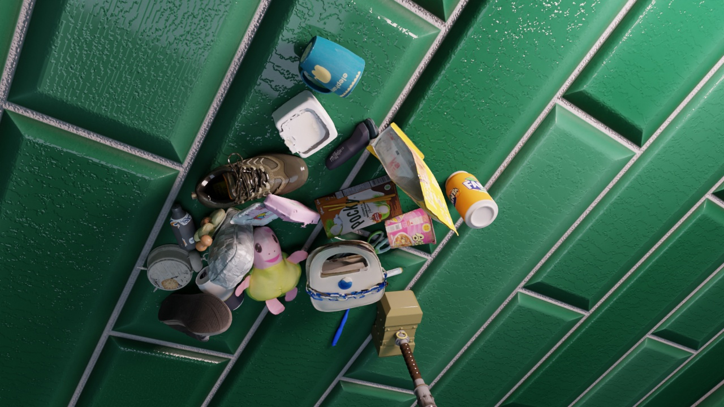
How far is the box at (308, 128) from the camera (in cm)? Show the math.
Edges: (288, 100), (320, 149)
Actual size ≈ 11.7 cm
Size in pixels = √((320 − 288)² + (149 − 100)²) = 59 px
Focal length ≈ 520 px
Distance from the camera = focal length × actual size / size in pixels = 520 × 11.7 / 59 = 103.1 cm
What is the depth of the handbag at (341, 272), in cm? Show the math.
Edges: (305, 276), (385, 276)
Actual size ≈ 19.2 cm
Size in pixels = 385 − 305 = 80 px
Distance from the camera = focal length × actual size / size in pixels = 520 × 19.2 / 80 = 124.8 cm
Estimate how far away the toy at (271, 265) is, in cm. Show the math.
Edges: (273, 231), (252, 299)
Actual size ≈ 16.7 cm
Size in pixels = √((273 − 252)² + (299 − 231)²) = 71 px
Distance from the camera = focal length × actual size / size in pixels = 520 × 16.7 / 71 = 122.3 cm
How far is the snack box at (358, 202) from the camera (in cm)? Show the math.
Edges: (320, 219), (397, 192)
Actual size ≈ 19.0 cm
Size in pixels = √((397 − 320)² + (219 − 192)²) = 82 px
Distance from the camera = focal length × actual size / size in pixels = 520 × 19.0 / 82 = 120.5 cm
